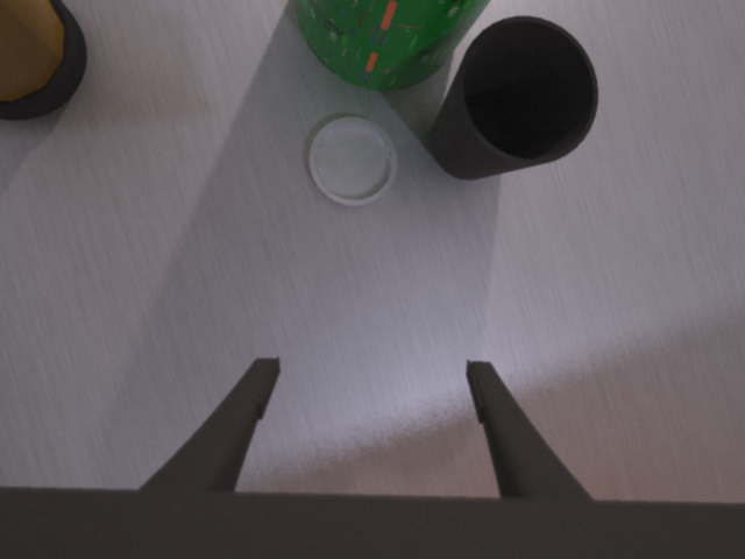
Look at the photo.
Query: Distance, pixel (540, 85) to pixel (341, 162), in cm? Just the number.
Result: 13.9
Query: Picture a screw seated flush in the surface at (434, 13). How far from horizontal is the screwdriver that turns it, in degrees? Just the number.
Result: 1
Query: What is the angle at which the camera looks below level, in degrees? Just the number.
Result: 81
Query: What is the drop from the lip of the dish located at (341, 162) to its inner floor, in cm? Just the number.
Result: 0.7
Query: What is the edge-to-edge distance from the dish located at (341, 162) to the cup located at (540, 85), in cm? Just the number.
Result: 2.8
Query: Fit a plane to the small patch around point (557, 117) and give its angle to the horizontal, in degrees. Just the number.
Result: 83
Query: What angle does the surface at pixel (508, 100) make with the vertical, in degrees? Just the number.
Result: 7
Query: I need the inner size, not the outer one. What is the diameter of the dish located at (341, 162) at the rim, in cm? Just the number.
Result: 5.4
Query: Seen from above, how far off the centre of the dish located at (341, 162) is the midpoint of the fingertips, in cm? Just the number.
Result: 11.1
